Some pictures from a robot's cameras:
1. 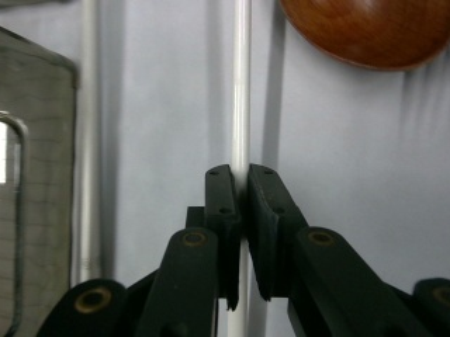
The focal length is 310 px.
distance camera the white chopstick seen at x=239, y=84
111mm
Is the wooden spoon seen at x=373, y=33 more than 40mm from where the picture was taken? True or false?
True
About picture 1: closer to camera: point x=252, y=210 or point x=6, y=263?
Point x=252, y=210
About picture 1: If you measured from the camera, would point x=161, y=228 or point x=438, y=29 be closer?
Point x=438, y=29
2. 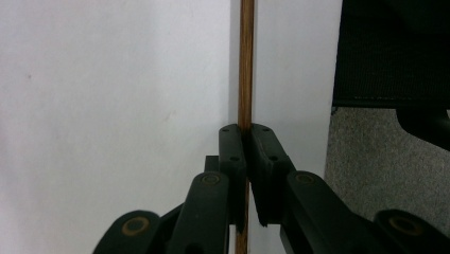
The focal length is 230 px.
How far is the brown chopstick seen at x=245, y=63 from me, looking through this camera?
102mm
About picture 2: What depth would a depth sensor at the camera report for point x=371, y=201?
904mm
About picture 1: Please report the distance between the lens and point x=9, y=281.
114mm
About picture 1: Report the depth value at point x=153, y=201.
137mm
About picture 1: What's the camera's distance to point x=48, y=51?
130mm
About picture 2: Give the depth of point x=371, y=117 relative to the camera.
818mm
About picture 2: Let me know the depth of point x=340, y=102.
231mm
